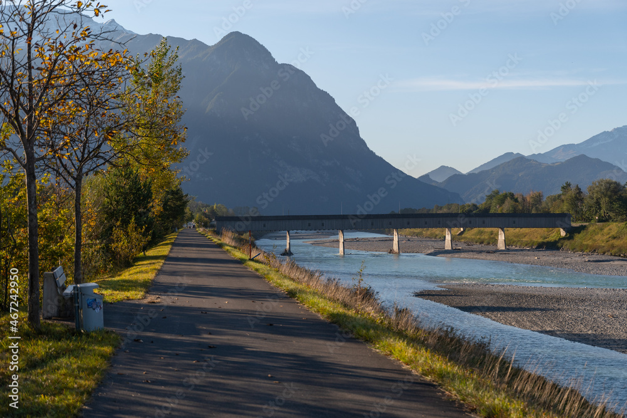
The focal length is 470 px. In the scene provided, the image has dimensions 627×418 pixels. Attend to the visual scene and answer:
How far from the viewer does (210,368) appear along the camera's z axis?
29.7 feet

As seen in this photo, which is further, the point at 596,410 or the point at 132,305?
the point at 132,305

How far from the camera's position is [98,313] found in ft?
37.1

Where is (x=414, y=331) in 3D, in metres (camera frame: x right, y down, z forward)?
(2.93, 3.55, 13.46)

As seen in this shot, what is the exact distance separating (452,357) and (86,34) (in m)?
11.7

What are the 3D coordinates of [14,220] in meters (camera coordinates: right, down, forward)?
(-10.24, 0.39, 15.93)

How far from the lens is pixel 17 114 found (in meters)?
10.8

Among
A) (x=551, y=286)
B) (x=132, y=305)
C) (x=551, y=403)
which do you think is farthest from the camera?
(x=551, y=286)

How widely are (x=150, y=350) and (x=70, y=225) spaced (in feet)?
51.8

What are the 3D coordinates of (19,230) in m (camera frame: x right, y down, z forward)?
(-10.51, 0.76, 16.66)

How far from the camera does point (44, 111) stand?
35.6 ft

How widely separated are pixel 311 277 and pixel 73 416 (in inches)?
779

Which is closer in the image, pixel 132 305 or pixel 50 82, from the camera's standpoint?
pixel 50 82

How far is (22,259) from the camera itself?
53.2 feet

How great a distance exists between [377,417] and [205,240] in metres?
60.3

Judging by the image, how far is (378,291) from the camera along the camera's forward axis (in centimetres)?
3769

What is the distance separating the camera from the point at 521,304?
34.4 m

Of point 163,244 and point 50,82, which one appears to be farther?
point 163,244

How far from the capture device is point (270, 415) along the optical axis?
22.7 ft

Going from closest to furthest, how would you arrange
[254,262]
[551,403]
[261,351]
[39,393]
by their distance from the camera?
[39,393] < [551,403] < [261,351] < [254,262]

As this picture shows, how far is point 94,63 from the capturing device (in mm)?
11695

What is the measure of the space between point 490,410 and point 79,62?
1320cm

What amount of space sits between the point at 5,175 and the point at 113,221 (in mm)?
18132
